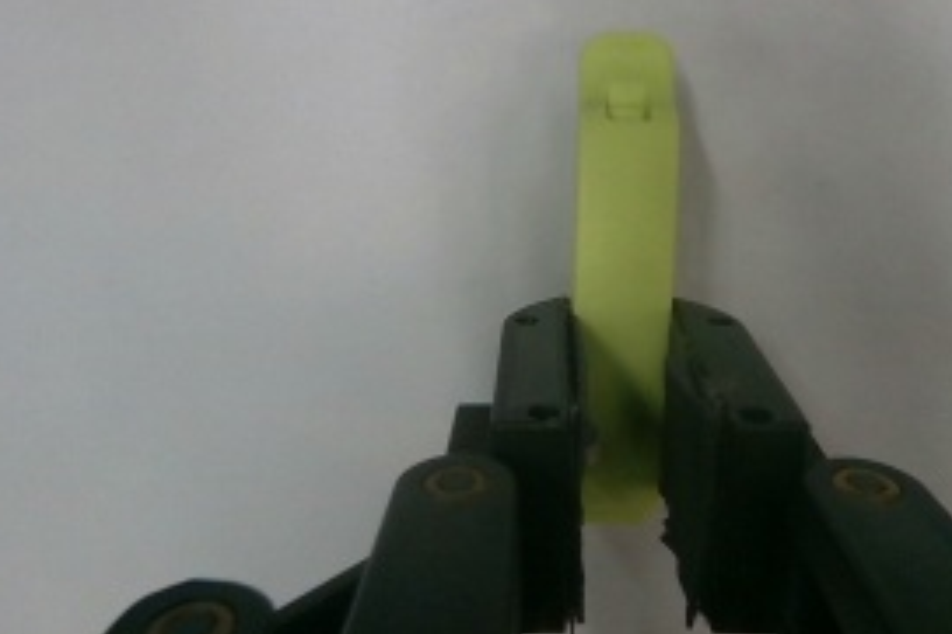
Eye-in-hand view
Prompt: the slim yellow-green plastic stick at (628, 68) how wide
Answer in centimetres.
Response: The slim yellow-green plastic stick at (628, 68) measures 1.1 cm across.

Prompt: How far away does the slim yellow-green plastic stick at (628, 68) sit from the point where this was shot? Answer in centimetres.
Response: The slim yellow-green plastic stick at (628, 68) has a depth from the camera of 8.6 cm.

